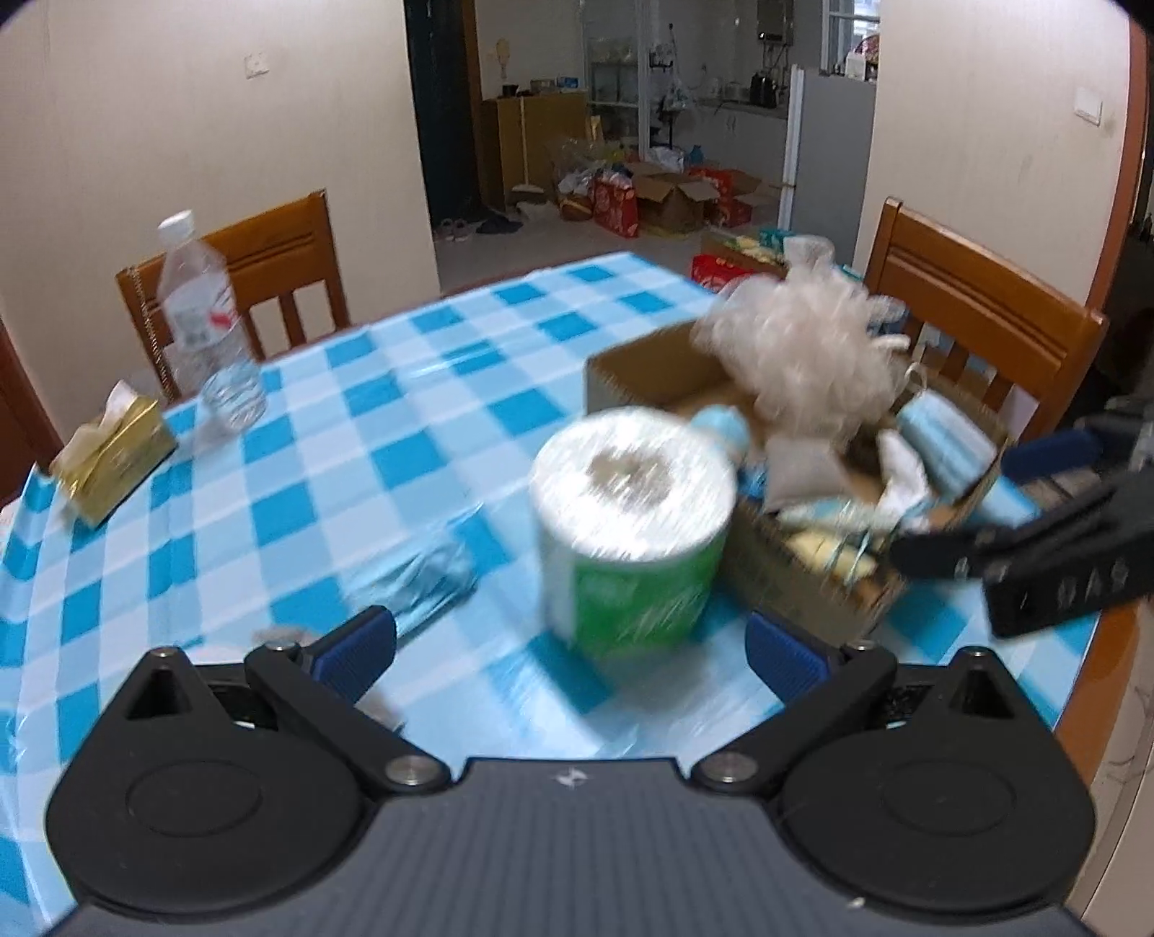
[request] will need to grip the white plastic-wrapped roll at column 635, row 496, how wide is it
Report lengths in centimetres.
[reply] Approximately 8.6 cm
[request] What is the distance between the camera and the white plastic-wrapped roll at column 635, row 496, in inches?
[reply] Approximately 9.5 in
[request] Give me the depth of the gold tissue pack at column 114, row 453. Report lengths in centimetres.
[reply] Approximately 37.1 cm
